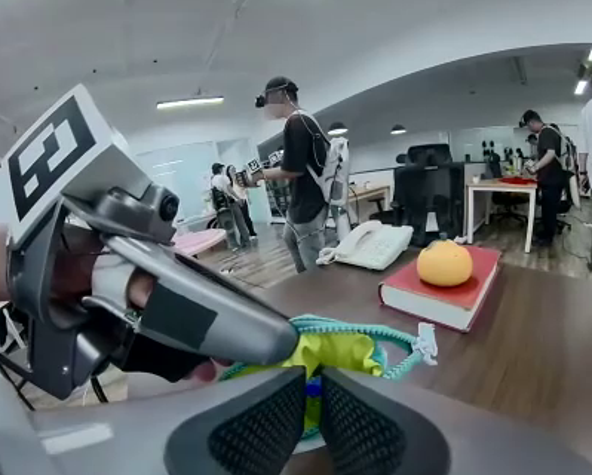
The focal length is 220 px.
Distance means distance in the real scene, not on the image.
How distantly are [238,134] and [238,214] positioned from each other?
2.024 m

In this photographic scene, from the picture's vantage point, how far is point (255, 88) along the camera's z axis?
14.496ft

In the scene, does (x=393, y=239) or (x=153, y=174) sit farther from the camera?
(x=153, y=174)

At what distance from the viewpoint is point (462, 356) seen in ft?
0.757

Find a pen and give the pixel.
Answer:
(310, 389)

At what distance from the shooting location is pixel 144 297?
9.2cm

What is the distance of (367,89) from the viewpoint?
108.60 inches

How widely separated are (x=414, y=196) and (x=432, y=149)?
0.421 meters

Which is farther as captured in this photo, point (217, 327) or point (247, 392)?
point (217, 327)

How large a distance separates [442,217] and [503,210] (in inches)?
104.28

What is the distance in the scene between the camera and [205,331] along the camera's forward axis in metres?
0.092

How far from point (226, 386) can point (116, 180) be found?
12.1cm

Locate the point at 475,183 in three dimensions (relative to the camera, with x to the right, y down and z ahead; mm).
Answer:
(2086, -691, 2146)

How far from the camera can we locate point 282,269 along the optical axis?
9.362 feet

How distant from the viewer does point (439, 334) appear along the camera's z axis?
28.4 cm

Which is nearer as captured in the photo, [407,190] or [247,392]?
[247,392]

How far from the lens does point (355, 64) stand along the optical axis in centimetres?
272.7

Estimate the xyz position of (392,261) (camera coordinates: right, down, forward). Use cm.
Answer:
(26.2, 6.4, 57.1)
